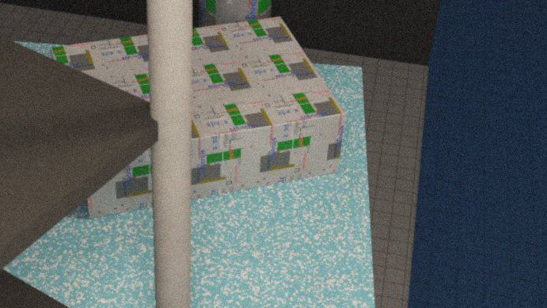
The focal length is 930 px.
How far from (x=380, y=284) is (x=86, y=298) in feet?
0.69

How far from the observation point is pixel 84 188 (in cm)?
41.6

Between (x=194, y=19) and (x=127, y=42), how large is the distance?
13.91 inches

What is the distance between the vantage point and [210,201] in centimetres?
72.6

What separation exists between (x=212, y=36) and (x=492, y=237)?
1.05m

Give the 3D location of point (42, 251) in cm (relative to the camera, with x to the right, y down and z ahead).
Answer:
(-16.9, 7.1, 67.3)

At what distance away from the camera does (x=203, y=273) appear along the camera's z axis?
666mm

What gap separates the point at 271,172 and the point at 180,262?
0.768 ft

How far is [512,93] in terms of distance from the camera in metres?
2.07

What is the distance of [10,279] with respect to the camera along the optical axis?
635 mm

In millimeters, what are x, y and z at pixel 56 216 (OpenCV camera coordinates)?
(-95, 27, 405)

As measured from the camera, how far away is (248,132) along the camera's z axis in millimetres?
702

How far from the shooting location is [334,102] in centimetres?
73.4

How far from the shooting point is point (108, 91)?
46.7 centimetres

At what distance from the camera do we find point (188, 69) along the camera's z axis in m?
0.43

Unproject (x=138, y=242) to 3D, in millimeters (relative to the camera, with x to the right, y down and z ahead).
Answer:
(-101, 66, 686)
